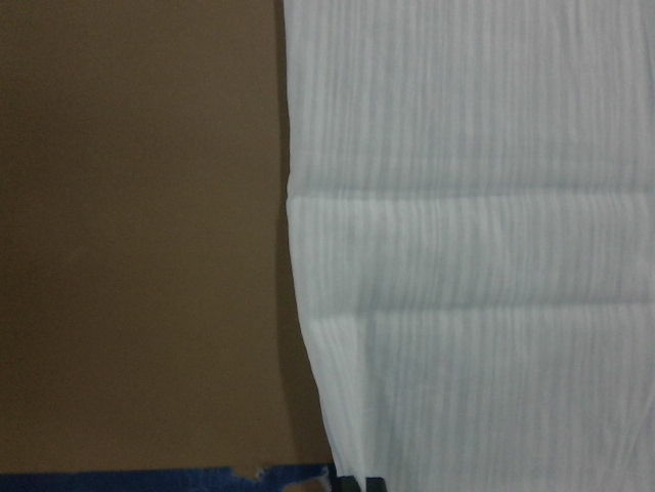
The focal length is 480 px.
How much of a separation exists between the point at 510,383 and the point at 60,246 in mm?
162

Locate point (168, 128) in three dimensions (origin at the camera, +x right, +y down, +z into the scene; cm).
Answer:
(-5.6, -4.2, 16.7)

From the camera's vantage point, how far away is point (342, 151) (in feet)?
0.556

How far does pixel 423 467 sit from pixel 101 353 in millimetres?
116

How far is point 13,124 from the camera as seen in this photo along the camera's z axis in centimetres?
16.4

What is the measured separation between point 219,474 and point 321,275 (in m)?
0.074

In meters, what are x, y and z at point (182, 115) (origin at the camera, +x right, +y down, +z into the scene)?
(-0.051, -0.047, 0.168)

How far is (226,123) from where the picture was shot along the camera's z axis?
16.9 centimetres

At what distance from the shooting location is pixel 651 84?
181 mm

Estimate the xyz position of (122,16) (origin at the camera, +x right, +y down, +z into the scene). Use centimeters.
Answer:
(-7.3, -8.3, 17.0)

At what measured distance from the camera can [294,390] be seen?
0.162 m

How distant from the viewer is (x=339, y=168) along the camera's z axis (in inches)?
6.64

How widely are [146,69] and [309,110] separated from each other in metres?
0.059

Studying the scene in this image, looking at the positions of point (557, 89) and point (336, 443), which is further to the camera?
point (557, 89)

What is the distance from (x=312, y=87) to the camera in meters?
0.170

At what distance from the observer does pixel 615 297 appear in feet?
0.568

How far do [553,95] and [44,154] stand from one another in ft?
0.603

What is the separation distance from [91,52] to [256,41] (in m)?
0.058

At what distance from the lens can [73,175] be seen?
164mm
